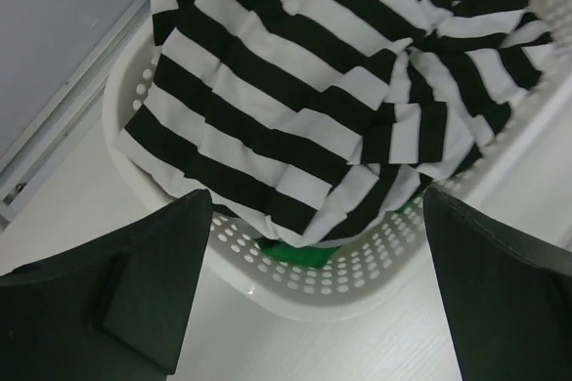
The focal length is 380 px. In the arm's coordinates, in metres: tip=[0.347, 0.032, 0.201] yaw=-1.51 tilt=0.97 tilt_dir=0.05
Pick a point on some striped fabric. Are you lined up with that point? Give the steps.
Striped fabric: pixel (342, 65)
Where the gripper would land, going straight down: (316, 193)
Error right in the image ≈ 0.017 m
Error up in the image ≈ 0.084 m
Image right, in the arm's axes = (cos(yaw), sin(yaw)) = (cos(-1.51), sin(-1.51)) = (0.061, -0.998)
Image up, in the arm's axes = (-sin(yaw), cos(yaw)) = (0.998, 0.061)
Move = error right × image right + error up × image up = 0.017 × (0.061, -0.998) + 0.084 × (0.998, 0.061) = (0.085, -0.012) m
New position = tip + move = (0.347, 0.032) + (0.085, -0.012) = (0.432, 0.020) m
Length of the move = √(0.085² + (-0.012)²) = 0.086 m
Lined up (within 0.02 m)? 0.086 ≥ 0.02, so no
